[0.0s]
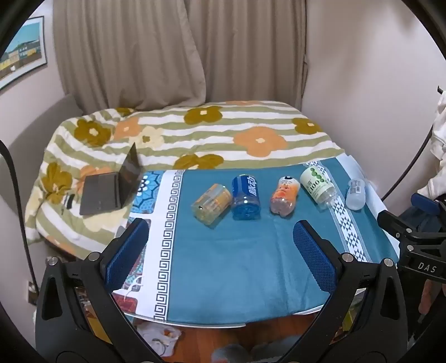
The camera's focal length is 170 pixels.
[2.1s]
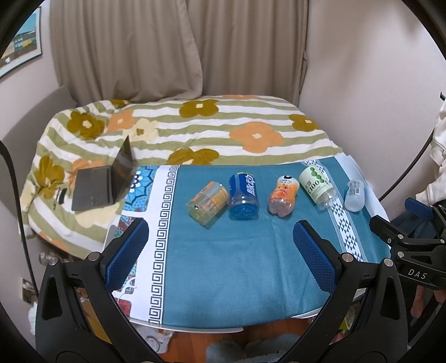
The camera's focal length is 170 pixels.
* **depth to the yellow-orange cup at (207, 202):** 330 mm
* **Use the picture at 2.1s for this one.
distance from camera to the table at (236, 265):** 286 mm
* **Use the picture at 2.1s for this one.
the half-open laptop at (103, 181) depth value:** 659 mm
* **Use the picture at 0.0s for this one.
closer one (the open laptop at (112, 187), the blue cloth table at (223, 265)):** The blue cloth table
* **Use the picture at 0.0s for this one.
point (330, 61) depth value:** 887 mm
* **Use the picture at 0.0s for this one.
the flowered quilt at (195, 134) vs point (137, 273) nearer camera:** Point (137, 273)
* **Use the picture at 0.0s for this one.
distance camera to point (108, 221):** 576 mm
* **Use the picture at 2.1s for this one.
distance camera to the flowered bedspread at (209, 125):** 931 mm
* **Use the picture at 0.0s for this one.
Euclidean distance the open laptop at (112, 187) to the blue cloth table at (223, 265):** 679 mm
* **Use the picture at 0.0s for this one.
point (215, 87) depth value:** 1349 mm
